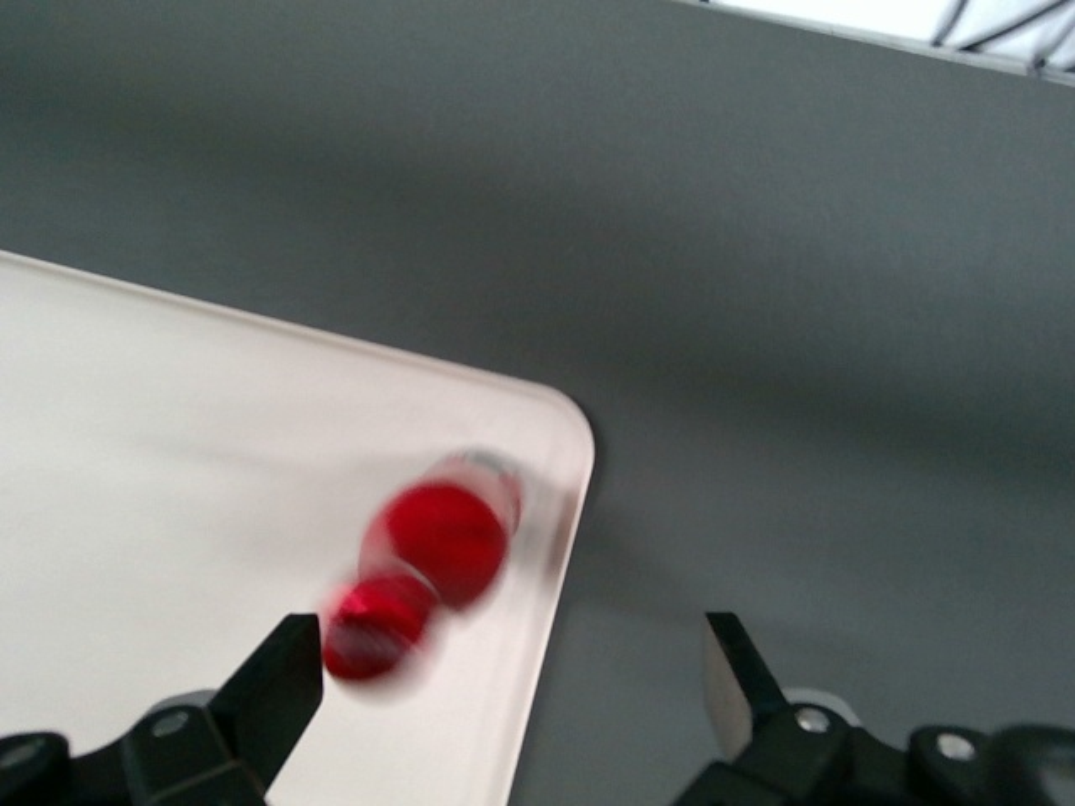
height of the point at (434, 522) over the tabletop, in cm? roughly 11.1 centimeters
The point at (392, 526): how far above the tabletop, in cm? roughly 11.1 centimeters
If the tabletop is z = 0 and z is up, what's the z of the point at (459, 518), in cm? roughly 10.8 centimeters
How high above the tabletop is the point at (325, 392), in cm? roughly 0.0 centimeters
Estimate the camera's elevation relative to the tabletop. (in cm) roughly 33.7 centimeters
